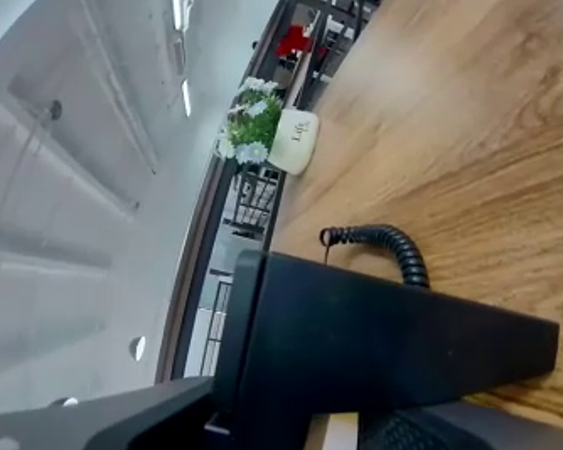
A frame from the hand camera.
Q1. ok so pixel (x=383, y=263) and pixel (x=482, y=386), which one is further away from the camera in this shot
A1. pixel (x=383, y=263)

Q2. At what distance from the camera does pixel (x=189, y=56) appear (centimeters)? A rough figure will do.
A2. approximately 464cm

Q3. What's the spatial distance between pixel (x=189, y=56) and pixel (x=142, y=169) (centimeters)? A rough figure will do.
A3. approximately 250cm

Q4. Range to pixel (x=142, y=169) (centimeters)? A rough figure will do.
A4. approximately 513cm

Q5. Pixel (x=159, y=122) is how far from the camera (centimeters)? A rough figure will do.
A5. approximately 505cm

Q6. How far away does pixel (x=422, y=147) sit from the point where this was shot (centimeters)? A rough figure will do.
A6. approximately 16cm

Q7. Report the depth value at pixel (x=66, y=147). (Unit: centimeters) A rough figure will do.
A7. approximately 289cm

